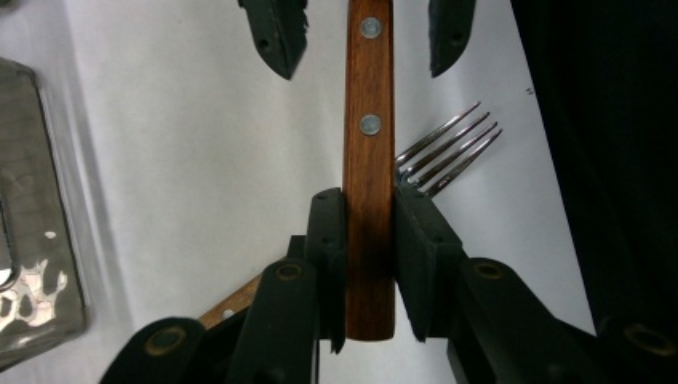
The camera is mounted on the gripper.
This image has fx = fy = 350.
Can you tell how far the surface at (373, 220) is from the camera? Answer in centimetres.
The surface at (373, 220) sits about 8.4 centimetres away.

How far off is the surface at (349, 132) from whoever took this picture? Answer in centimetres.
I'd estimate 8.5 centimetres.

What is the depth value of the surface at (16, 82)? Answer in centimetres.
The depth is 17.7 centimetres.

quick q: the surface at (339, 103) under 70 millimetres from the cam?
no

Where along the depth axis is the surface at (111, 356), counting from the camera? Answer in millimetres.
Maybe 181 millimetres.

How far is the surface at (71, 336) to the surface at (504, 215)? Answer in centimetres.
My estimate is 21.6 centimetres.

